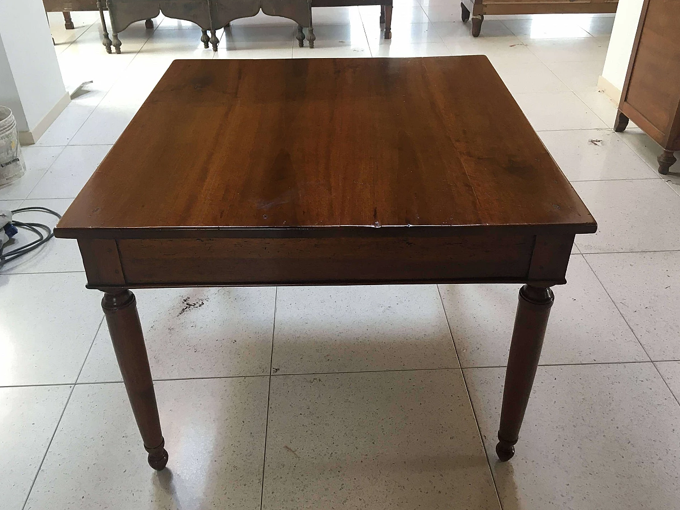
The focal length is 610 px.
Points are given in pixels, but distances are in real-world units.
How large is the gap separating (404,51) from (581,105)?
1.32 meters

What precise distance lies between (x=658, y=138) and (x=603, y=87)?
0.89 m

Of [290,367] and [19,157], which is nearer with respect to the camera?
[290,367]

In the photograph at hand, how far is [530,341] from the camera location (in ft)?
3.76

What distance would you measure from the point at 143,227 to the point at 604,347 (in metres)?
1.27

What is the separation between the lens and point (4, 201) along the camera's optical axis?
2.37 m

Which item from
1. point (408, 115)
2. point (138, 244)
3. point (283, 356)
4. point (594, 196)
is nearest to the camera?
point (138, 244)

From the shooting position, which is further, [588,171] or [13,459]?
[588,171]

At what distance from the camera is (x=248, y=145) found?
1235mm

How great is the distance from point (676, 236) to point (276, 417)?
153cm

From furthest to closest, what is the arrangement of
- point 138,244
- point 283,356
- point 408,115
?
point 283,356, point 408,115, point 138,244

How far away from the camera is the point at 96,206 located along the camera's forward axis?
3.40 ft

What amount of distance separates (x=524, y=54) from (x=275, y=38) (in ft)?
5.62

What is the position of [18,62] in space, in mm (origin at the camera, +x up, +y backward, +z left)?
(862, -2700, 1441)

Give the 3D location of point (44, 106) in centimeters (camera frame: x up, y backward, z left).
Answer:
(73, -297, 146)

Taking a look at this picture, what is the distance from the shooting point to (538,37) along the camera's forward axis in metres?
4.16

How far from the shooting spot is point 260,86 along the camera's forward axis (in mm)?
1531

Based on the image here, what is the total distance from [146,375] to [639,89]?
2390mm

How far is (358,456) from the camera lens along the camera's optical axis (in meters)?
1.37

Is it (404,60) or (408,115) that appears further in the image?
(404,60)

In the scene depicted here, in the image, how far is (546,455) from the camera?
1.37m

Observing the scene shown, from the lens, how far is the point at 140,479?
1330 millimetres

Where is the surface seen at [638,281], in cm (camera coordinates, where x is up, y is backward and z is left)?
(-8, -190, -93)
